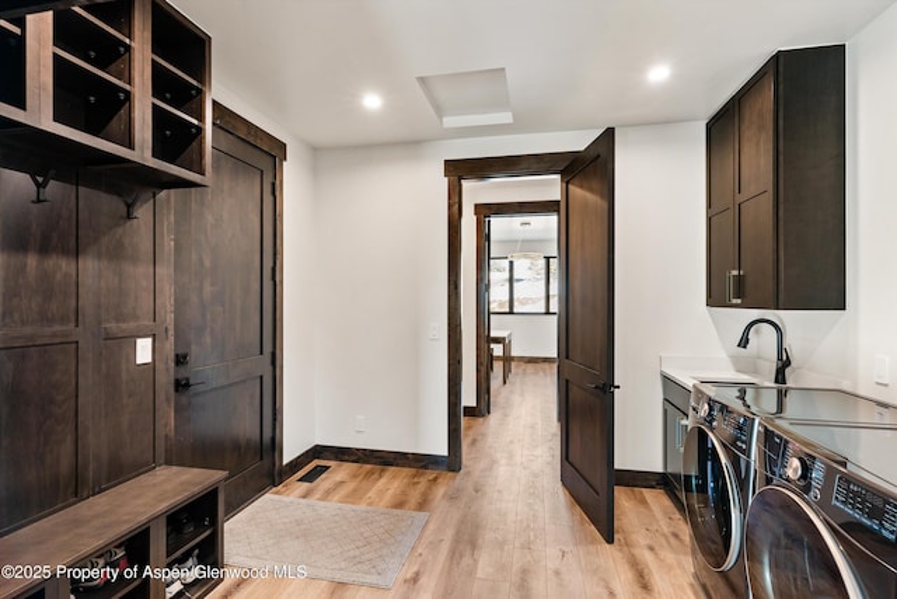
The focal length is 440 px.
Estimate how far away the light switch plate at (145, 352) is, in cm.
202.1
